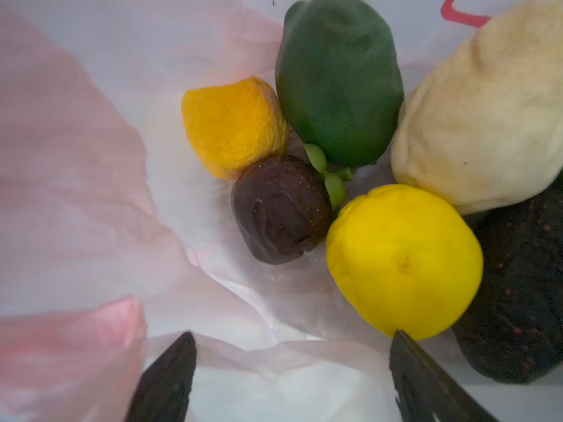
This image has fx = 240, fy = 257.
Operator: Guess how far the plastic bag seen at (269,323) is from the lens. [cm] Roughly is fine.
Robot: About 16 cm from the camera.
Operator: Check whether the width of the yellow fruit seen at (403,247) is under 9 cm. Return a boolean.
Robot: true
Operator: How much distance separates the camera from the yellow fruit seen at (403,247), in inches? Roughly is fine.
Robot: Roughly 3 in.
